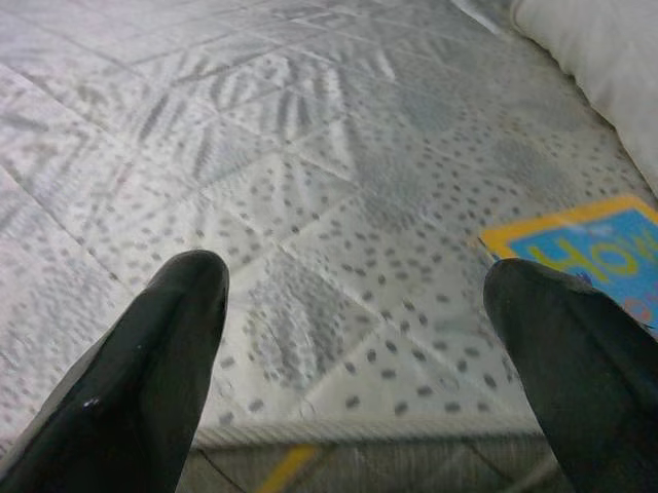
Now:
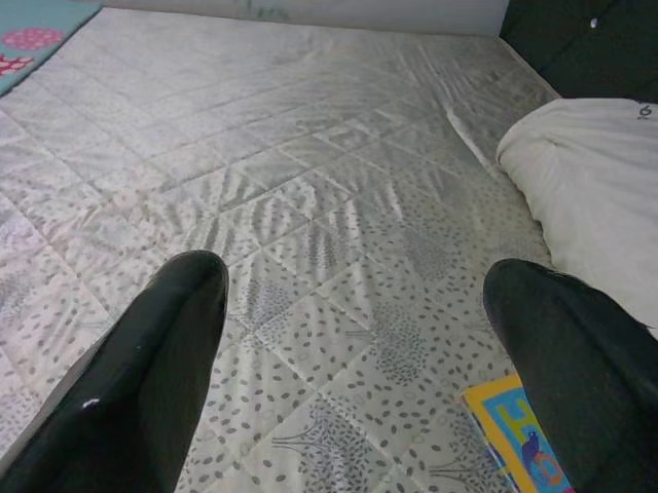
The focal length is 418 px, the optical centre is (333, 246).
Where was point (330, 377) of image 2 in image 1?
[296, 229]
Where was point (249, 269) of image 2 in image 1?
[200, 133]
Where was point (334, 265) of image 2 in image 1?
[308, 124]
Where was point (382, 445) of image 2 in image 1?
[365, 298]
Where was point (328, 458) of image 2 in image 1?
[287, 316]
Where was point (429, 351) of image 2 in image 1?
[431, 198]
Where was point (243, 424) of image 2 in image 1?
hidden
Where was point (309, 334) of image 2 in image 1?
[271, 188]
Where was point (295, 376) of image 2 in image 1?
[249, 231]
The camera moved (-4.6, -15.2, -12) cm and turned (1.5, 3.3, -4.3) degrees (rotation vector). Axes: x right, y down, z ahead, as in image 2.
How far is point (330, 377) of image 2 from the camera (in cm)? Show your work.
Match in image 1: (296, 229)
Lens distortion: small
Without the rotation = (296, 229) rotated by (-1.5, -3.3, 4.3) degrees = (273, 236)
Disparity in y = 236 − 377 = -141 px
Pixels from centre = 236 − 246 = -10 px
Depth = (focal length × move down − pixels from centre × move ahead) ÷ disparity = (418 × (-15.2) − (-10) × (-12)) ÷ (-141) = (-6353.6 − 120) ÷ (-141) = -6473.6 ÷ (-141) = 45.9 cm
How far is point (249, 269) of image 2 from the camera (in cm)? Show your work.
Match in image 1: (200, 133)
Lens distortion: small
Without the rotation = (200, 133) rotated by (-1.5, -3.3, 4.3) degrees = (183, 132)
Disparity in y = 132 − 269 = -137 px
Pixels from centre = 132 − 246 = -114 px
Depth = (focal length × move down − pixels from centre × move ahead) ÷ disparity = (418 × (-15.2) − (-114) × (-12)) ÷ (-137) = (-6353.6 − 1368) ÷ (-137) = -7721.6 ÷ (-137) = 56.4 cm
